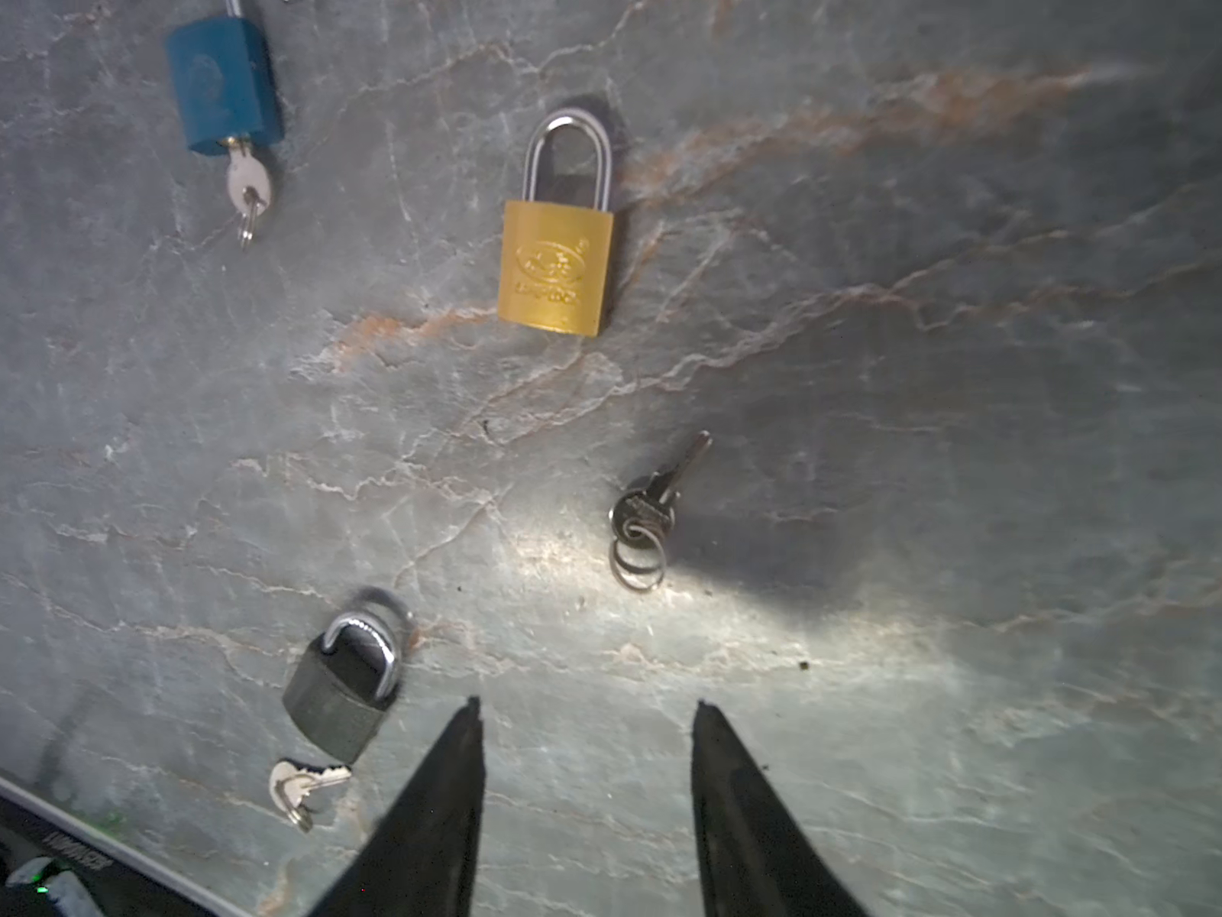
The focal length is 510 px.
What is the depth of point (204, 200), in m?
0.150
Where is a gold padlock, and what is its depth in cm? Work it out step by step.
Position in the image: (556, 237)
Opposite edges: (505, 214), (612, 225)
Size in pixels = √((612 - 505)² + (225 - 214)²) = 108 px
Actual size ≈ 2.3 cm
Depth = focal length × actual size / size in pixels = 510 × 2.3 / 108 = 10.9 cm
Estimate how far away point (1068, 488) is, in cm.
9.9
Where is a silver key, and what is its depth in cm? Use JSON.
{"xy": [296, 781], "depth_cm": 19.5}
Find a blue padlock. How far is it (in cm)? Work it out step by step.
Position in the image: (214, 49)
Opposite edges: (184, 133), (278, 114)
Size in pixels = √((278 - 184)² + (133 - 114)²) = 96 px
Actual size ≈ 2.5 cm
Depth = focal length × actual size / size in pixels = 510 × 2.5 / 96 = 13.3 cm
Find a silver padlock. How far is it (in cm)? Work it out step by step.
Position in the image: (347, 676)
Opposite edges: (312, 741), (393, 598)
Size in pixels = √((393 - 312)² + (741 - 598)²) = 164 px
Actual size ≈ 5.3 cm
Depth = focal length × actual size / size in pixels = 510 × 5.3 / 164 = 16.5 cm
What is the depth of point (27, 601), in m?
0.231
